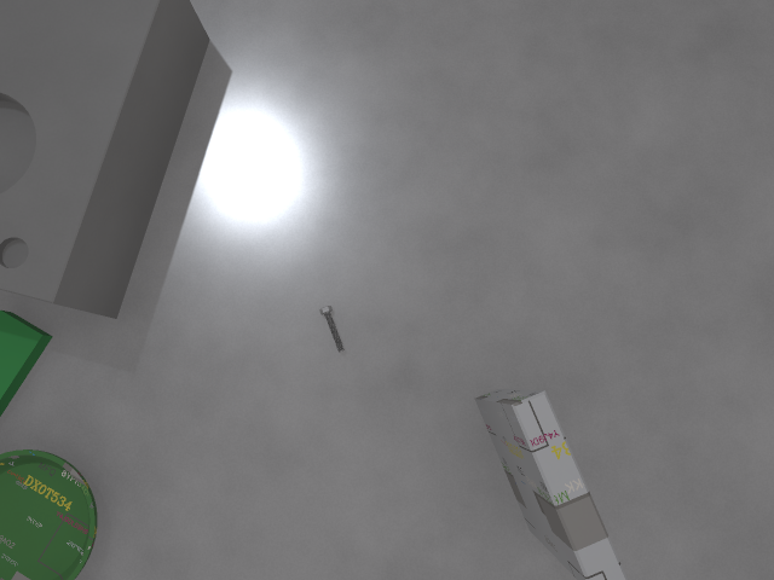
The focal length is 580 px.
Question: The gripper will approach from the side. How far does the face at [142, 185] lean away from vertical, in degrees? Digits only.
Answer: 0

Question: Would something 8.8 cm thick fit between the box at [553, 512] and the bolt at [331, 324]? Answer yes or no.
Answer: no

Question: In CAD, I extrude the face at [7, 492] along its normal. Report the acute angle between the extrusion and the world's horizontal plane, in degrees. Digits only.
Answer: 90

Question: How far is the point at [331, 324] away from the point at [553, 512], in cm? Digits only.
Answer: 11.7

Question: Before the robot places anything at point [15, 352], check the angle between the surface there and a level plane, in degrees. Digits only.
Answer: 0

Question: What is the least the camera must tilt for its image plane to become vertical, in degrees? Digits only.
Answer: 81

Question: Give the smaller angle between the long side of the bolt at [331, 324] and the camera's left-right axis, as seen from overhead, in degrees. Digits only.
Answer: 69

